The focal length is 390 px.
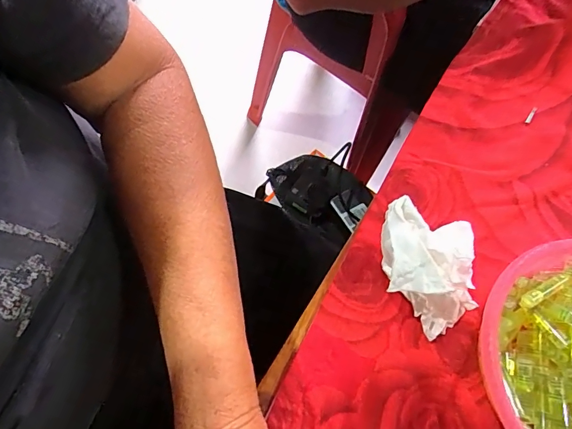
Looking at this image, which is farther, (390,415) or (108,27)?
(390,415)

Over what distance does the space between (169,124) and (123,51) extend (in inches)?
1.83

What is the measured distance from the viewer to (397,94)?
577 mm

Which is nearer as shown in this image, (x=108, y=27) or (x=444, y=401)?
(x=108, y=27)

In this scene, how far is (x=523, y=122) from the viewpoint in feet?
1.25

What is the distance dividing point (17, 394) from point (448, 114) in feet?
1.28

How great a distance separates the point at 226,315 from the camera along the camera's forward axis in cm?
20.8

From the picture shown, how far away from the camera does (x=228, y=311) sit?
0.694ft

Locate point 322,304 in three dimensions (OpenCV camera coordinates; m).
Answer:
(0.028, 0.070, 0.305)

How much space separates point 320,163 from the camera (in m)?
0.75

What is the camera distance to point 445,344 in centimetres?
29.3

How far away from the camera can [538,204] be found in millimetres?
350

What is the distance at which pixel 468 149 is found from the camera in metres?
0.37

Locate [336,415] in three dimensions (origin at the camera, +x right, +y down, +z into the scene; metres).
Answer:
(0.035, 0.140, 0.274)

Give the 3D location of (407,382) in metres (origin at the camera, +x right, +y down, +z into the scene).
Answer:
(0.088, 0.121, 0.284)

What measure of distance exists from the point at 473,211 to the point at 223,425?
271 millimetres

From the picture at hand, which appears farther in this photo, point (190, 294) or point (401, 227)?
point (401, 227)

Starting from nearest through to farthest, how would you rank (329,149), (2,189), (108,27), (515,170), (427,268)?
(2,189) < (108,27) < (427,268) < (515,170) < (329,149)

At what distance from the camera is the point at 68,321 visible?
0.740 feet

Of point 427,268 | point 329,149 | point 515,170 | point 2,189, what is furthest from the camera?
point 329,149

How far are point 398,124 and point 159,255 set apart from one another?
0.50m

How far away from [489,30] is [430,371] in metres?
0.36
